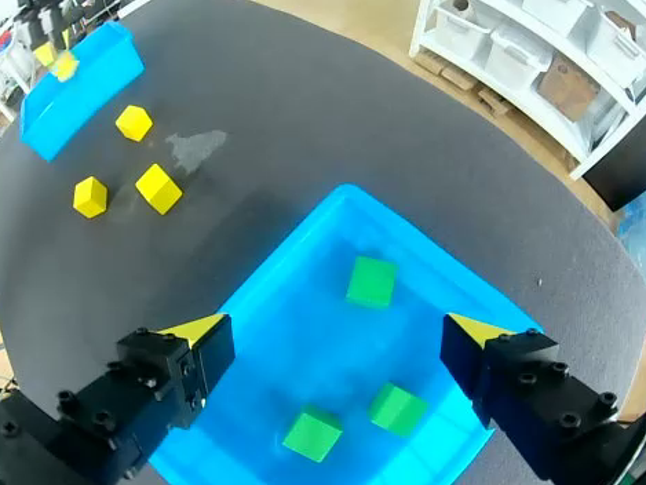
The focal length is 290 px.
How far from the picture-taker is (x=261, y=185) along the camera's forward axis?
0.259 metres

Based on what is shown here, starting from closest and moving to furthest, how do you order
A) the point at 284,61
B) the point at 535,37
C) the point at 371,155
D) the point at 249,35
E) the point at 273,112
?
the point at 371,155
the point at 273,112
the point at 284,61
the point at 249,35
the point at 535,37

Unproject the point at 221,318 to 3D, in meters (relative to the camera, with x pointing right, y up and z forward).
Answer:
(-0.037, -0.028, 0.098)

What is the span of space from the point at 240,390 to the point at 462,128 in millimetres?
328

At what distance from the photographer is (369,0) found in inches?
59.28

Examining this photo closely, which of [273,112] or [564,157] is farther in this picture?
[564,157]

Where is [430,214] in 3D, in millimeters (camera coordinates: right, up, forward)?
(94, 24, 243)

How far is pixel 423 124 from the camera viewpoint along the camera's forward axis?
0.274 m

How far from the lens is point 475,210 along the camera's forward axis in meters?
0.242

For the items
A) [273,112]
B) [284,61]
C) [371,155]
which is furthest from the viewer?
[284,61]

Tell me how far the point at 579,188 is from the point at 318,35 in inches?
57.37

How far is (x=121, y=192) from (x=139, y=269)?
0.322 feet

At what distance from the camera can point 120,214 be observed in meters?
0.258

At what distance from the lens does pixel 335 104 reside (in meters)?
0.288

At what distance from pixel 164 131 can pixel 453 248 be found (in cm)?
33.3

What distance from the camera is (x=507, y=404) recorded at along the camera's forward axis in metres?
0.057

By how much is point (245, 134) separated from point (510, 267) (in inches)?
11.37

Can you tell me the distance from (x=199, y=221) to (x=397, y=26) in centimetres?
182.3

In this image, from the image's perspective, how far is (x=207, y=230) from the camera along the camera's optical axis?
248mm

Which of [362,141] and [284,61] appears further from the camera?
[284,61]

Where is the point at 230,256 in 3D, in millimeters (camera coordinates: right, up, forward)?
(-78, -13, 239)

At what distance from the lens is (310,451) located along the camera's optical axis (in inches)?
6.08

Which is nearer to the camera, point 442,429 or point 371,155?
point 442,429
